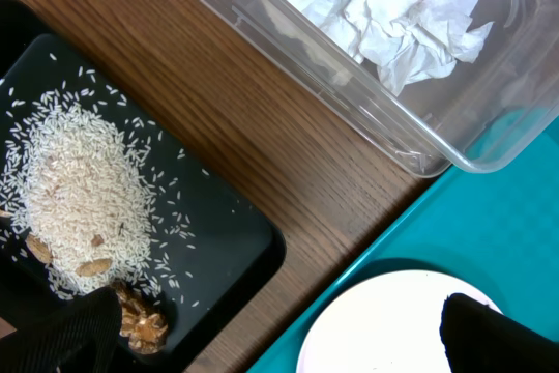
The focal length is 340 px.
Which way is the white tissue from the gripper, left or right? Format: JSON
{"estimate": "right"}
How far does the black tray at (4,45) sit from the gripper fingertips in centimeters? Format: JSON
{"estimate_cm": 29.6}
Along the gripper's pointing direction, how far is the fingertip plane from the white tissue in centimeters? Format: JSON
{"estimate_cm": 17.9}
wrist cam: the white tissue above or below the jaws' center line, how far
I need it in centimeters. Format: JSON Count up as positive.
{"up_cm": 6.6}
